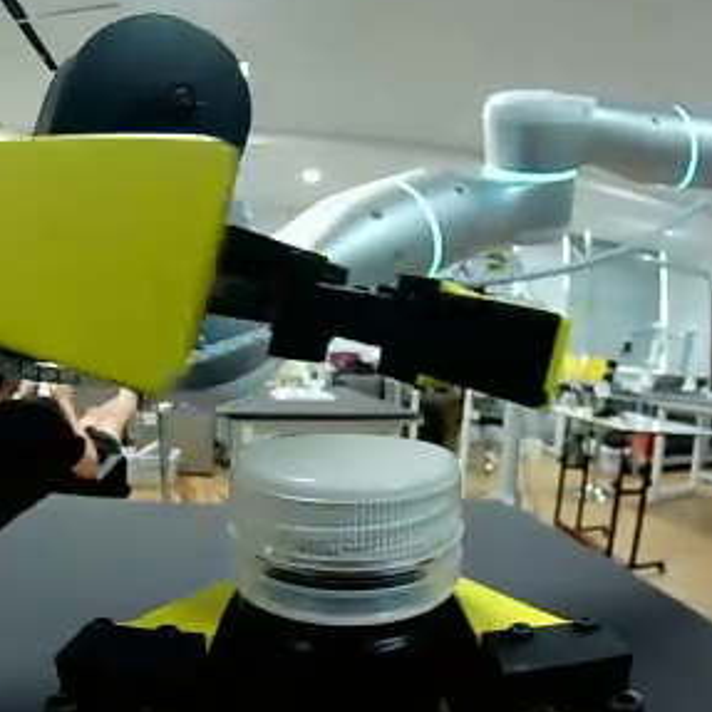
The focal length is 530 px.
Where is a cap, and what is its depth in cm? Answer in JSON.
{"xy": [346, 524], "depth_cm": 8.0}
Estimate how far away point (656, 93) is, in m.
2.324
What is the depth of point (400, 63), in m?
2.569
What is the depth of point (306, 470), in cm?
8.7
